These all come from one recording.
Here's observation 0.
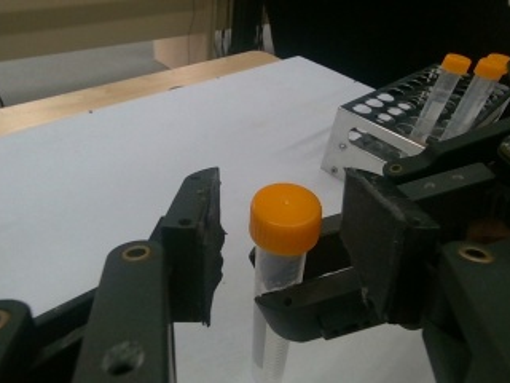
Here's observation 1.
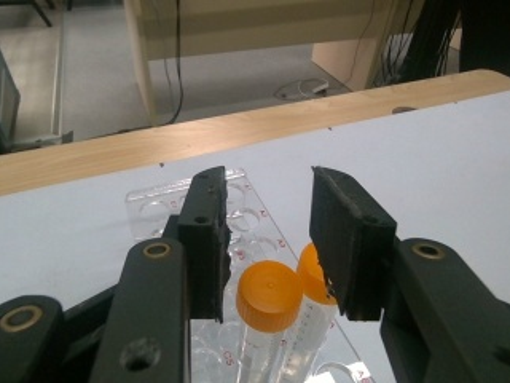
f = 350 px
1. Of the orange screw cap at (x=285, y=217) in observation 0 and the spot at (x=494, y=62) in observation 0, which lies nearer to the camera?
It's the orange screw cap at (x=285, y=217) in observation 0.
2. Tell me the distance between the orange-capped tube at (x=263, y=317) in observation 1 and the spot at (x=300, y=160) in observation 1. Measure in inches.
Roughly 10.7 inches in a straight line.
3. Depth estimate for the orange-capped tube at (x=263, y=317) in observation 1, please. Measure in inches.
The camera is 4.2 inches from the orange-capped tube at (x=263, y=317) in observation 1.
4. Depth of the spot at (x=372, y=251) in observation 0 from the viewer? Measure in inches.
About 3.2 inches from the camera.
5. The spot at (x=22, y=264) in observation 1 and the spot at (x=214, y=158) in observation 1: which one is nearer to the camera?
Going with the spot at (x=22, y=264) in observation 1.
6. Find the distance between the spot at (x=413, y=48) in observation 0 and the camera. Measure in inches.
The depth is 39.5 inches.
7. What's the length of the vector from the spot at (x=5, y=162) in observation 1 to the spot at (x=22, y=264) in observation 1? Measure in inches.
Close to 7.0 inches.
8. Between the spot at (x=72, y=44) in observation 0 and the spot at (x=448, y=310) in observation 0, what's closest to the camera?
The spot at (x=448, y=310) in observation 0 is the nearer one.
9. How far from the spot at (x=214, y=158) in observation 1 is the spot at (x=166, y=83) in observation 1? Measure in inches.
It comes to 60.0 inches.
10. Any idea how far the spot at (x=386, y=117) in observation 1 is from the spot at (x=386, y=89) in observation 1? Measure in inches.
Somewhere around 4.8 inches.
